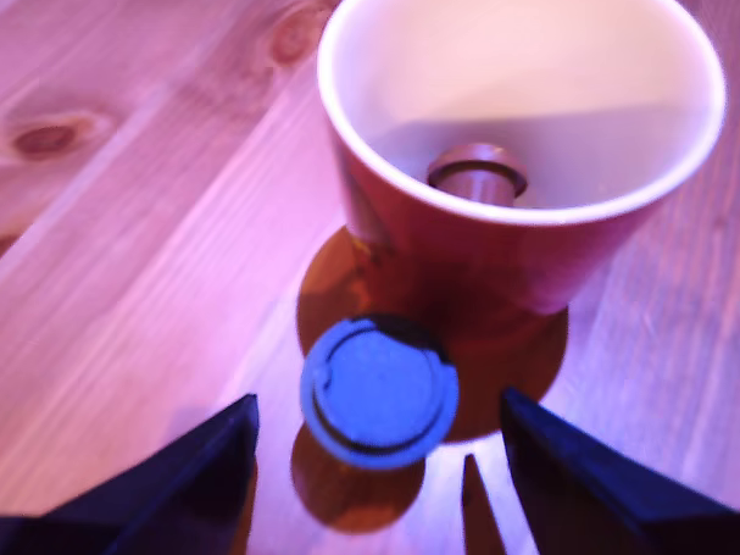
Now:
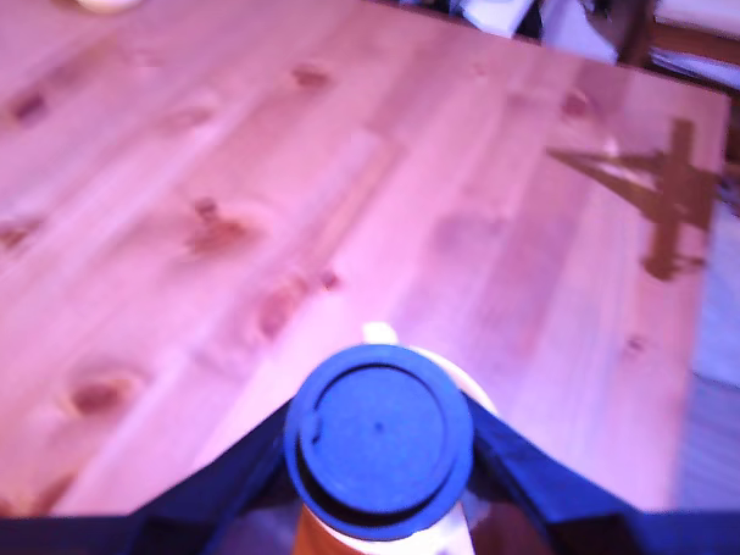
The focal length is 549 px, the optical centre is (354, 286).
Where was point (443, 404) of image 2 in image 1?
moved
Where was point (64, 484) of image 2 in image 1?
[1, 248]
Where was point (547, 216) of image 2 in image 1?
out of view
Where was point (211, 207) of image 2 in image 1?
out of view
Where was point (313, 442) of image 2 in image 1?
moved
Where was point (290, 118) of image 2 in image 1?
out of view
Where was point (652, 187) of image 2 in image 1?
out of view
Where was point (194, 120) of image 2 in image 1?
out of view
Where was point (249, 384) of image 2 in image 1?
[260, 123]
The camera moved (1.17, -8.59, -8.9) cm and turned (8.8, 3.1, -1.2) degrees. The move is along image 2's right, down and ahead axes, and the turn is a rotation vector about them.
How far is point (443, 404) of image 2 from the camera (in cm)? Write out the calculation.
In image 1: it moved, so can't triangulate
Depth: about 9.9 cm
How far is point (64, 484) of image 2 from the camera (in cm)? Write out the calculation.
In image 1: (1, 248)
Lens distortion: small
Without the rotation = (1, 248) rotated by (-8.8, -3.1, 1.2) degrees = (-43, 325)
Parallax in y = 325 - 484 = -159 px
Pixels from centre = 325 - 286 = 39 px
Depth = (focal length * move down - pixels from centre * move ahead) / parallax = (549 * (-8.59) - 39 * (-8.9)) / (-159) = (-4715.91 - (-347.1)) / (-159) = -4368.81 / (-159) = 27.5 cm
